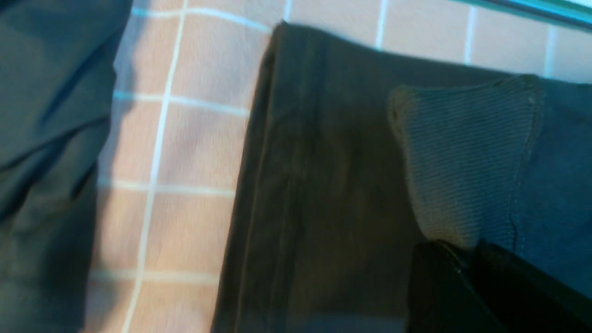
Operator: Out of point (x=483, y=253) and point (x=115, y=138), which is closer in?
Robot: point (x=483, y=253)
Operator: When you look at this photo, can you tell me which of the two, point (x=246, y=262) or point (x=11, y=138), is positioned farther away from the camera that took it?
Robot: point (x=246, y=262)
Operator: Tell me if point (x=484, y=136) is beyond 300 mm from the camera.
Robot: no
